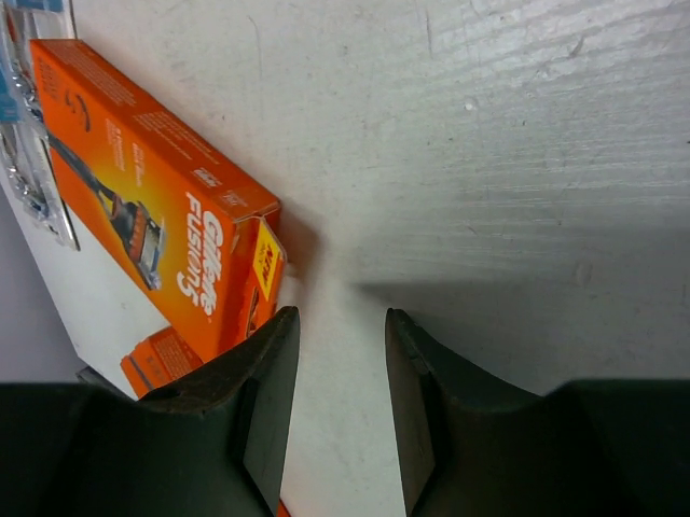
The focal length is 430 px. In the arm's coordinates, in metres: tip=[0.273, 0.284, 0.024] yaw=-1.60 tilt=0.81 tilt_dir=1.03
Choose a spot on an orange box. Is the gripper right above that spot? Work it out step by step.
Orange box: at (183, 220)
Going straight down, the gripper lands at: (361, 293)
Offset right in the picture ≈ -0.076 m
Offset up in the picture ≈ 0.015 m
Picture right, in the arm's axes = (cos(yaw), sin(yaw)) = (cos(-1.60), sin(-1.60)) = (-0.029, -1.000)
Picture up, in the arm's axes = (-sin(yaw), cos(yaw)) = (1.000, -0.029)
Move = offset right × picture right + offset up × picture up = -0.076 × (-0.029, -1.000) + 0.015 × (1.000, -0.029) = (0.017, 0.076) m
Target = tip + move = (0.273, 0.284) + (0.017, 0.076) = (0.290, 0.360) m
Length of the move = √(0.017² + 0.076²) = 0.078 m
Lined up (within 0.02 m)? 0.078 ≥ 0.02, so no
